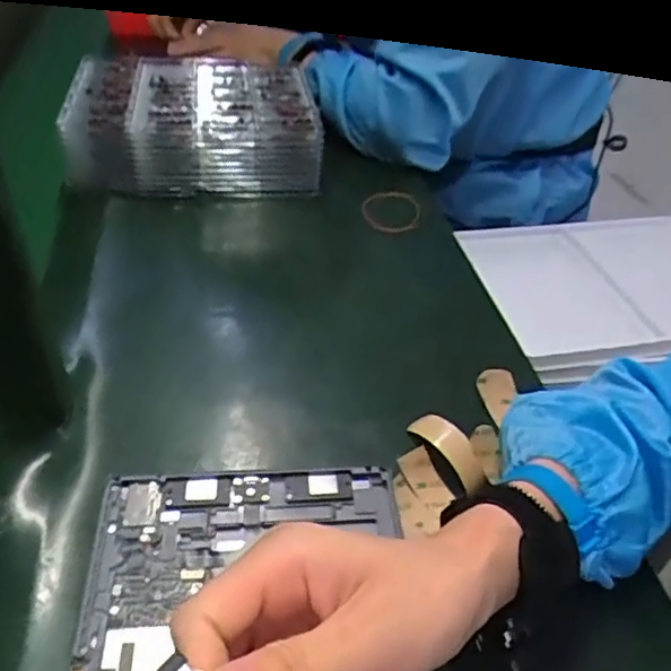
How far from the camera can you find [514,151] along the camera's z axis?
2.685ft

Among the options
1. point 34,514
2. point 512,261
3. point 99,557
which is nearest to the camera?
point 99,557

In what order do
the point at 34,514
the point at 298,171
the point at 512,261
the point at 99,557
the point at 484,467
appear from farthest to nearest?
the point at 512,261, the point at 298,171, the point at 484,467, the point at 34,514, the point at 99,557

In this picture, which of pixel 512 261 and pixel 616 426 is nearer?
pixel 616 426

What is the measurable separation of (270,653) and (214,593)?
2.8cm

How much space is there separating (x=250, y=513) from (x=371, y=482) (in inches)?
2.91

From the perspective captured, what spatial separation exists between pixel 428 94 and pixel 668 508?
406 mm

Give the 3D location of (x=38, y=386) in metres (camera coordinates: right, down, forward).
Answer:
(-0.182, 0.032, 0.394)

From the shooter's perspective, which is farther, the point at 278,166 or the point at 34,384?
the point at 278,166

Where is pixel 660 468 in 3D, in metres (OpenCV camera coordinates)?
(0.174, 0.071, 0.343)

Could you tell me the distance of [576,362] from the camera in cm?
63.8

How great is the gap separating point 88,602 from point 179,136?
17.73 inches

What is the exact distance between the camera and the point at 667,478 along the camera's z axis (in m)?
0.34

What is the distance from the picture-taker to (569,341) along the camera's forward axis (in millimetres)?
1058

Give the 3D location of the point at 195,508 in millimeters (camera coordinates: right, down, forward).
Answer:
(-79, 98, 363)

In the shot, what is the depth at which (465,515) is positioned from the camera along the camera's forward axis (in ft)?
0.97

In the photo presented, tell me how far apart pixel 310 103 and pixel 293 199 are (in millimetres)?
98

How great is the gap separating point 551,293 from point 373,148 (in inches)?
15.46

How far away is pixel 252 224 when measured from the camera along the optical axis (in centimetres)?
68.8

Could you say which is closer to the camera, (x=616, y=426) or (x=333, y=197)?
(x=616, y=426)

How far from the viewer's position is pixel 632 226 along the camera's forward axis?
0.80 m

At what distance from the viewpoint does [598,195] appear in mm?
987

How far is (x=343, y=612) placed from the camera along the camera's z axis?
22.5cm
